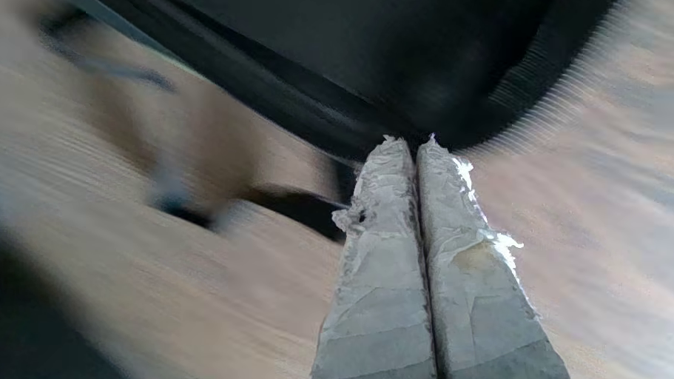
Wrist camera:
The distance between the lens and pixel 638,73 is 27.0 cm.
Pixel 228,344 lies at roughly 48.1 cm from the camera.
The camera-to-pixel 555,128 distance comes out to 29.7 cm.
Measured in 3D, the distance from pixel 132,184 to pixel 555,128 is 33.1 cm.
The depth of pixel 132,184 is 40.8 cm.
